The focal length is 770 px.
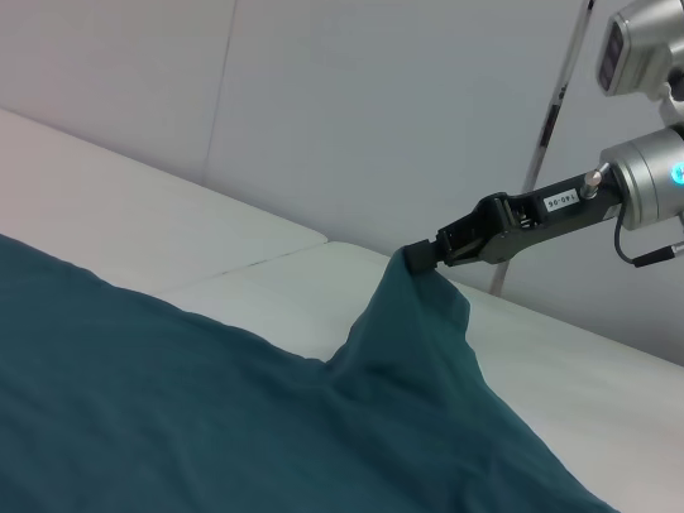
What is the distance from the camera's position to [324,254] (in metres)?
0.809

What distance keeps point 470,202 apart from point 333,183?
0.163m

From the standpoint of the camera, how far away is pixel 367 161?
2.839 feet

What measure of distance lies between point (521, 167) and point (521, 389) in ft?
0.945

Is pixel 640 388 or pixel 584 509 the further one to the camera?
pixel 640 388

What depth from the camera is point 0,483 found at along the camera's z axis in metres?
0.340

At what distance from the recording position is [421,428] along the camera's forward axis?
0.462m

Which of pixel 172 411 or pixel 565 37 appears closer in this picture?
pixel 172 411

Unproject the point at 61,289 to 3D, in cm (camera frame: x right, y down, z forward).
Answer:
(-19.5, 2.3, 54.3)

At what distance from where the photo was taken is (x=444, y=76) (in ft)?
2.667

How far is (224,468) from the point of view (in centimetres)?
38.9

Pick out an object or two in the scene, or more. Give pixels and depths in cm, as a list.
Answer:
- thin metal pole (551, 120): 77.8 cm
- shirt (214, 436): 41.3 cm

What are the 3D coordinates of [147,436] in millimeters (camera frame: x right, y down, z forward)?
(-100, 93, 400)

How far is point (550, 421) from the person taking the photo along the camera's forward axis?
1.802 ft

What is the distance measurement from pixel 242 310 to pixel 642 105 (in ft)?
1.420

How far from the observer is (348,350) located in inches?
21.07

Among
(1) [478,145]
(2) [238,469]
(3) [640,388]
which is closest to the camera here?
(2) [238,469]

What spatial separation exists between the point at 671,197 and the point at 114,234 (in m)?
0.468
